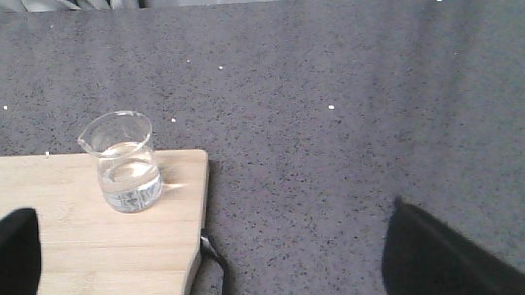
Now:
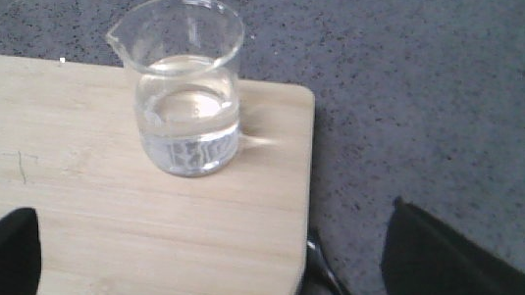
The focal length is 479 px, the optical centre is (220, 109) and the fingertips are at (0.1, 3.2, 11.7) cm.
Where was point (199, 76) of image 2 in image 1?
[132, 153]
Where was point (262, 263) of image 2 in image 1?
[176, 249]
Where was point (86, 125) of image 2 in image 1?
[69, 192]
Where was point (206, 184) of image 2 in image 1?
[144, 215]
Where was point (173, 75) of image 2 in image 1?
[117, 156]
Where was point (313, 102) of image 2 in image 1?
[206, 158]
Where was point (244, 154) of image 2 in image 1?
[165, 194]
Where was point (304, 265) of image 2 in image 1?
[199, 247]
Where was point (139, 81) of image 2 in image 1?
[98, 162]
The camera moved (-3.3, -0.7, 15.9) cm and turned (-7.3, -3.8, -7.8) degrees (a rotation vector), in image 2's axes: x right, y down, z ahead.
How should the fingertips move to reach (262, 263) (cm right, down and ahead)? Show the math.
In image 1: (176, 249)
Lens distortion: small
Corrected for the turn = (176, 249) rotated by (7.3, 3.8, 7.8) degrees = (195, 180)
Parallax in y = 180 − 263 = -83 px
Pixels from centre = 180 − 109 = 71 px
Depth = (focal length × move down − pixels from centre × move ahead) / parallax = (479 × (-0.7) − 71 × 15.9) / (-83) = (-335.3 − 1128.9) / (-83) = -1464.2 / (-83) = 17.6 cm
Right of the camera = (x − centre x) × depth / focal length = (262 − 220) × 17.6 / 479 = 1.5 cm
Down from the camera = (y − centre y) × depth / focal length = (263 − 109) × 17.6 / 479 = 5.7 cm
Offset = (right, down, depth) − fingertips = (1.5, 5.7, 17.6) − (0.1, 3.2, 11.7) = (1.4, 2.5, 5.9) cm
Between the fingers? no
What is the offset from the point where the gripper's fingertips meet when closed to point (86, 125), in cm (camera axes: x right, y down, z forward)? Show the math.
In image 1: (69, 192)
Lens distortion: small, but the shift is too small to rely on once the turn is undone
Depth by eye ≈ 22.9 cm
Right of the camera = (x − centre x) × depth / focal length = (86 − 220) × 22.9 / 479 = -6.4 cm
Down from the camera = (y − centre y) × depth / focal length = (125 − 109) × 22.9 / 479 = 0.8 cm
Offset = (right, down, depth) − fingertips = (-6.4, 0.8, 22.9) − (0.1, 3.2, 11.7) = (-6.5, -2.4, 11.2) cm
Between the fingers? no
